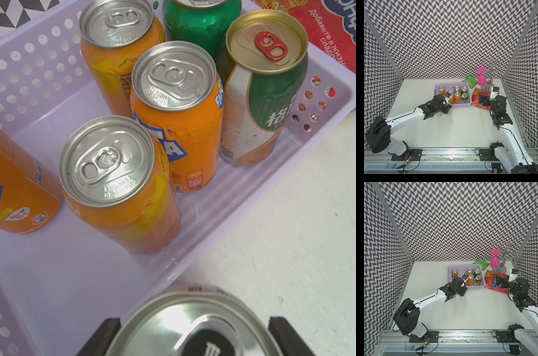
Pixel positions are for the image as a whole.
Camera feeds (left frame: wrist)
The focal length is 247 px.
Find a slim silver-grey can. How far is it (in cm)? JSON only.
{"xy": [191, 352], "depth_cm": 7.0}
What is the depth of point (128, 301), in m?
0.222
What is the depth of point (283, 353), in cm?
7.0
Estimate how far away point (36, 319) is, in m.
0.218
